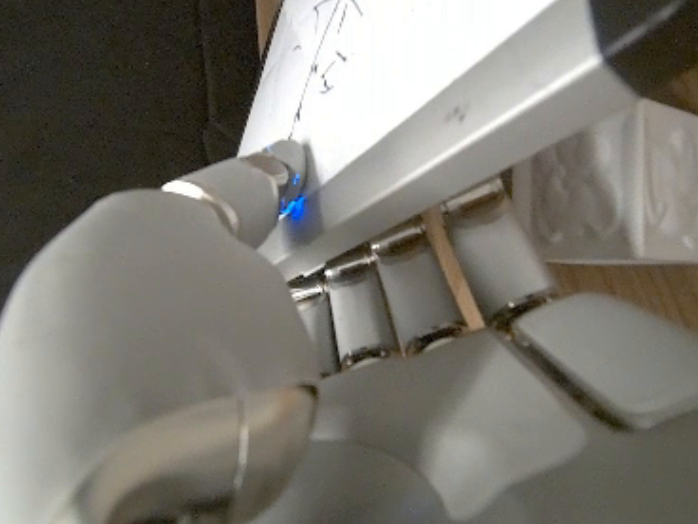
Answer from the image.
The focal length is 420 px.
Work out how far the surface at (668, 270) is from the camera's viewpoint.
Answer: 7.8 in.
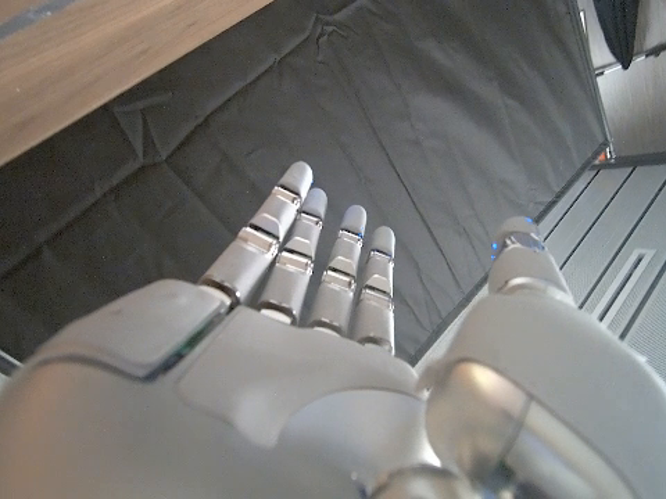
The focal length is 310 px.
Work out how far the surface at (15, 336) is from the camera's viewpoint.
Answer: 20.3 in.
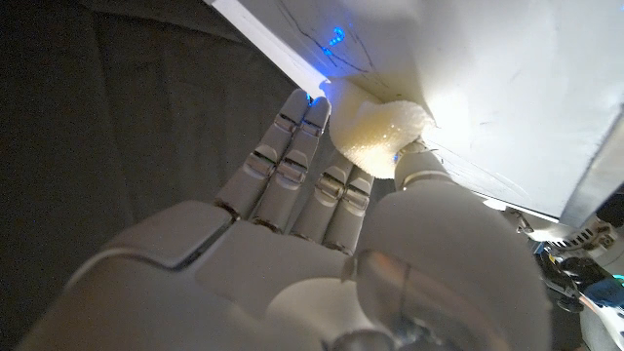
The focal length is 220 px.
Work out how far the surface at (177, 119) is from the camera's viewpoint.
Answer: 18.3 in.
